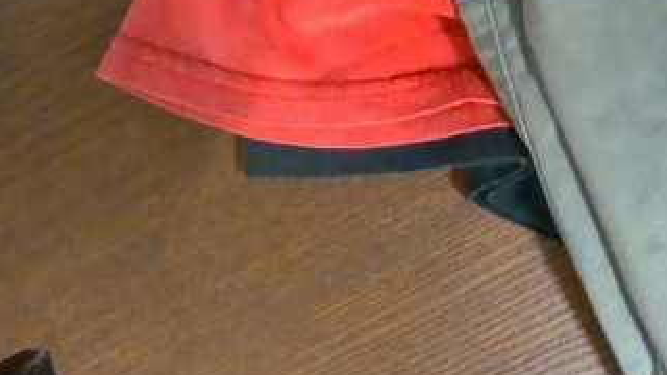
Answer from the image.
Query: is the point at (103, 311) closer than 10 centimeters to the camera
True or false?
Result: false
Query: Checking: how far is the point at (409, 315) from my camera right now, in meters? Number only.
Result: 0.226
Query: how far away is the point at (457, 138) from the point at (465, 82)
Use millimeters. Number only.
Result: 18
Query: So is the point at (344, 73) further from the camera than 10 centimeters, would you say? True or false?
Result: true
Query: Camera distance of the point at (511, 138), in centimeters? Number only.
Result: 20.6
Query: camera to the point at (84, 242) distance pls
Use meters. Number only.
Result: 0.235
